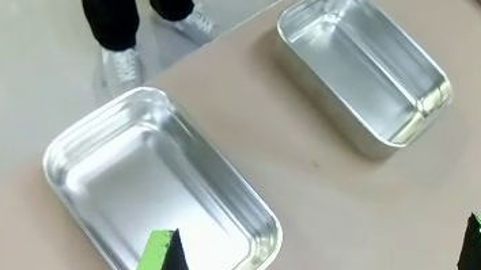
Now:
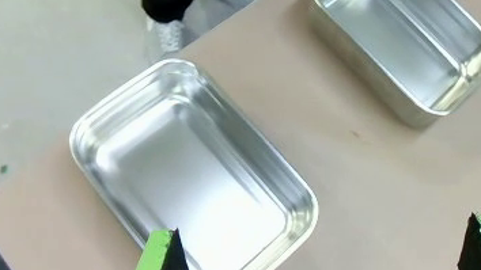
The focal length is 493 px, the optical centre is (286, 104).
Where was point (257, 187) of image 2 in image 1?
[222, 213]
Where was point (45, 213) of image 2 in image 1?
[16, 232]
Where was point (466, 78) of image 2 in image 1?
[422, 113]
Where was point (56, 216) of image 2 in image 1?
[26, 236]
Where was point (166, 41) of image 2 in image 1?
[123, 71]
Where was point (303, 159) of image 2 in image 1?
[266, 187]
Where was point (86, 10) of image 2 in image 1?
[48, 37]
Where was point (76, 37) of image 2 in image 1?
[37, 64]
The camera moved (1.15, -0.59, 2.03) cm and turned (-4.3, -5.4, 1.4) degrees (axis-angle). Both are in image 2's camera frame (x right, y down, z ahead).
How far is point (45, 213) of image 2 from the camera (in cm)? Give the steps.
In image 1: (16, 232)
Lens distortion: too large to triangulate
Estimated depth ≈ 38.4 cm
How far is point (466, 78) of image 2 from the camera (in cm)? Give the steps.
In image 1: (422, 113)
Lens distortion: too large to triangulate
Estimated depth ≈ 50.9 cm
